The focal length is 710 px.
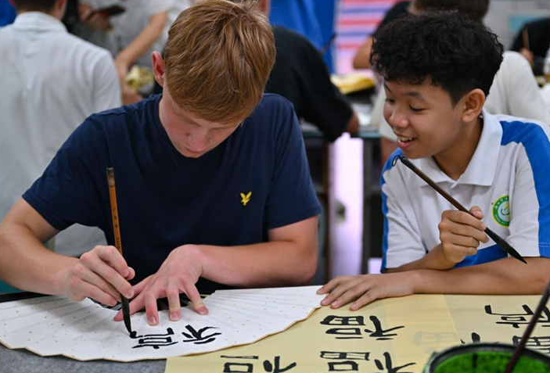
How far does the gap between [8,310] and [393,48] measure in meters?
0.91

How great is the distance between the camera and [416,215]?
1543 millimetres

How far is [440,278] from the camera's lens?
1.32 meters

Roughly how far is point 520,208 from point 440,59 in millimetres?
342

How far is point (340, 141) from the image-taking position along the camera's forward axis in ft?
17.7

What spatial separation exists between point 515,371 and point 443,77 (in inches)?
30.0

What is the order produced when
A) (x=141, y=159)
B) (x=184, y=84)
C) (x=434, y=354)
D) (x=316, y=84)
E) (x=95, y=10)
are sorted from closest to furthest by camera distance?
(x=434, y=354), (x=184, y=84), (x=141, y=159), (x=316, y=84), (x=95, y=10)

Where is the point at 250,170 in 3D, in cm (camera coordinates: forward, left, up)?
(149, 5, 3)

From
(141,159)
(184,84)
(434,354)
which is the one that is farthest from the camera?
(141,159)

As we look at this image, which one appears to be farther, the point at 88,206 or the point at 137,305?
the point at 88,206

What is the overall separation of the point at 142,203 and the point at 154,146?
12 centimetres

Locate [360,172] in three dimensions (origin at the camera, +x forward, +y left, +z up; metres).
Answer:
(4.63, -0.56, 0.09)

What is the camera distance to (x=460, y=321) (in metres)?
1.17

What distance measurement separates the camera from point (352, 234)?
3803 millimetres

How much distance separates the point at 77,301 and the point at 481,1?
5.72ft

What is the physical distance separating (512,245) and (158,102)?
0.78 m

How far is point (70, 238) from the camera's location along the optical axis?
6.89 ft

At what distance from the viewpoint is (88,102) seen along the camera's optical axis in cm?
235

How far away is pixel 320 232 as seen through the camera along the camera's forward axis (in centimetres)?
248

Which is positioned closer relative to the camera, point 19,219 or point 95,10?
point 19,219

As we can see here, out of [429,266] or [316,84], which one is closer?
[429,266]

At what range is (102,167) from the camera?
1447mm

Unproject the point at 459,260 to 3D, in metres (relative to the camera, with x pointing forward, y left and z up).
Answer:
(1.33, -0.35, -0.14)
